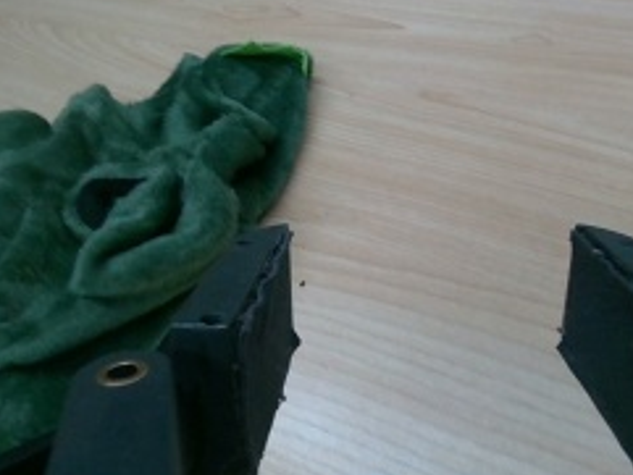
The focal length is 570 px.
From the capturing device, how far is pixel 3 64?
40.2cm

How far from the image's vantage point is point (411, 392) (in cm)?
18.4

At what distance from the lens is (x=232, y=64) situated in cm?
28.7

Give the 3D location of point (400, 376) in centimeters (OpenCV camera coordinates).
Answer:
(2.8, 4.6, 18.8)

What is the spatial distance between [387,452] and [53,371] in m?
0.12

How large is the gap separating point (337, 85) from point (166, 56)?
0.12 metres

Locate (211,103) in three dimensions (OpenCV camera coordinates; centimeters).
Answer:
(-4.8, -6.3, 27.4)

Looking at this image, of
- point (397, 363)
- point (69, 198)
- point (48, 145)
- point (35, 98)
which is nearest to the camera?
point (397, 363)

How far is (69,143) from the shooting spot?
0.28 metres

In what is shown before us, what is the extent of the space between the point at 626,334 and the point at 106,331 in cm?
18.1

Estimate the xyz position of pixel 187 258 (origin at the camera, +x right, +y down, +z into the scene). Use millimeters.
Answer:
(-44, 7, 207)

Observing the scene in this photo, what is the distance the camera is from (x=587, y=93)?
0.25 m

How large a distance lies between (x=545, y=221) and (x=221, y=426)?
0.17m

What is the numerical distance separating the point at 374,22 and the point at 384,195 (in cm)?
14.0

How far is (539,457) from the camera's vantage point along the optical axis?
0.16 meters

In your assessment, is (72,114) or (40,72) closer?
(72,114)

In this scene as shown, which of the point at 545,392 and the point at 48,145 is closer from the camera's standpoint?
the point at 545,392

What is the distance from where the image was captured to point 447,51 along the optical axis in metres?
0.30

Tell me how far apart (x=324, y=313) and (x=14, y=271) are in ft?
0.39

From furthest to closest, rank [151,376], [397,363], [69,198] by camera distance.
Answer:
[69,198]
[397,363]
[151,376]

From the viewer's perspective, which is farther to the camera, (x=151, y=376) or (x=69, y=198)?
(x=69, y=198)

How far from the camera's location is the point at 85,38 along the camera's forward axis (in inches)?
15.75

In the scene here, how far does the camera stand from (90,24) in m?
0.41
